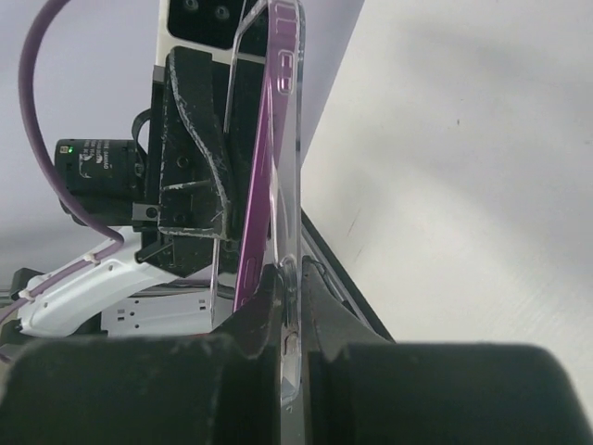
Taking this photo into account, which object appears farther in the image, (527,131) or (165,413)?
(527,131)

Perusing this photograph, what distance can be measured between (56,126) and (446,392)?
2.345 feet

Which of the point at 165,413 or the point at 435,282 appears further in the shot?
the point at 435,282

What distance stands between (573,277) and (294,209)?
0.972 feet

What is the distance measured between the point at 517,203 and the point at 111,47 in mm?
605

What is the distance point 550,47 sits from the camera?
330 millimetres

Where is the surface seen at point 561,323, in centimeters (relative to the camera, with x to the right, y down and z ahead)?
(23.0, 8.6, 30.8)

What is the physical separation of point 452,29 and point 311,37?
331mm

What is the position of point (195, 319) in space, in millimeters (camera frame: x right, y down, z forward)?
(-134, 127, 482)

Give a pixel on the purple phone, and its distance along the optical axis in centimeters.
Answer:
[255, 213], 13.8 centimeters

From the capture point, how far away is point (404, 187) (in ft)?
1.558

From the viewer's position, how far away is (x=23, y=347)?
34.0 centimetres

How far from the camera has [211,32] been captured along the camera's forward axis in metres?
0.213

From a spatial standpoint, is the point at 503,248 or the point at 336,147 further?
the point at 336,147

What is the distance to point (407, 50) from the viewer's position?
48.3cm

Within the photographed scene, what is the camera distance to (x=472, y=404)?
0.099 feet

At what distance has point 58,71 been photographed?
555 mm

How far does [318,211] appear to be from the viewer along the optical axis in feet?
2.149
